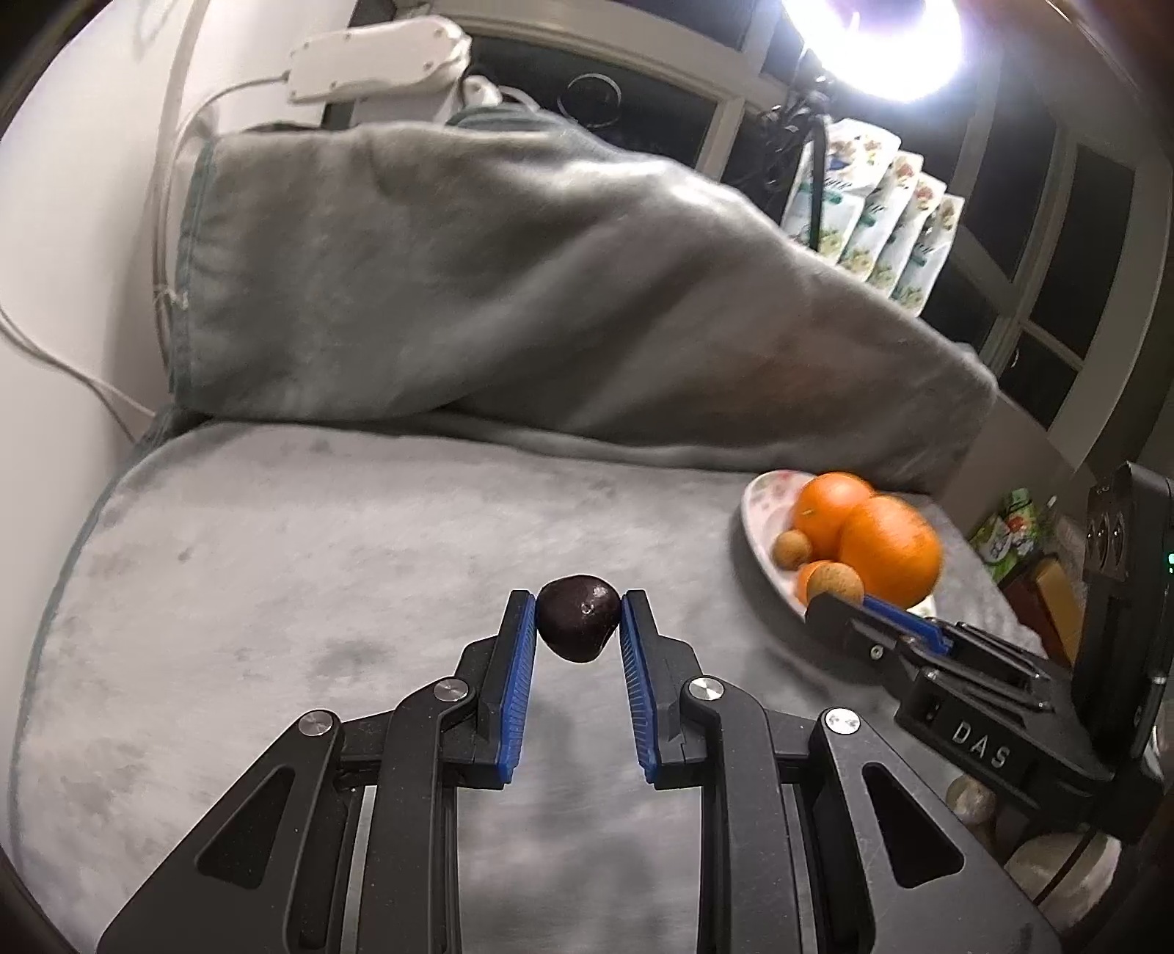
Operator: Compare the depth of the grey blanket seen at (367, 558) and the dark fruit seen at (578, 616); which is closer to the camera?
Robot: Pretty sure it's the dark fruit.
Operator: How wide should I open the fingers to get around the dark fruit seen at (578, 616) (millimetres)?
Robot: About 22 millimetres.
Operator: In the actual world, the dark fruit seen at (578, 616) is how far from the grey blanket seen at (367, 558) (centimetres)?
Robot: Close to 14 centimetres.
